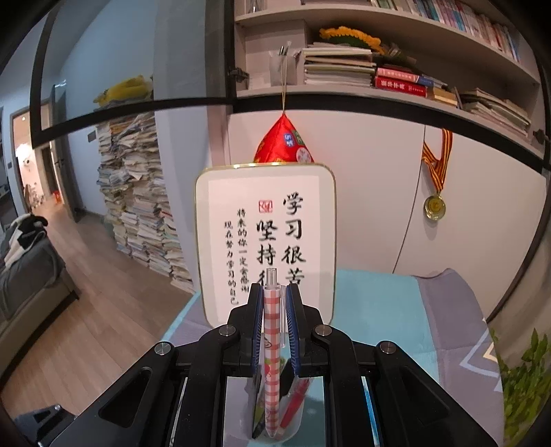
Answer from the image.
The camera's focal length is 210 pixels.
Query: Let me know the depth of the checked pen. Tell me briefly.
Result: The checked pen has a depth from the camera of 11.2cm.
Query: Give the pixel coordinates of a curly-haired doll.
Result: I'd need a view that shows the curly-haired doll, and this one doesn't.
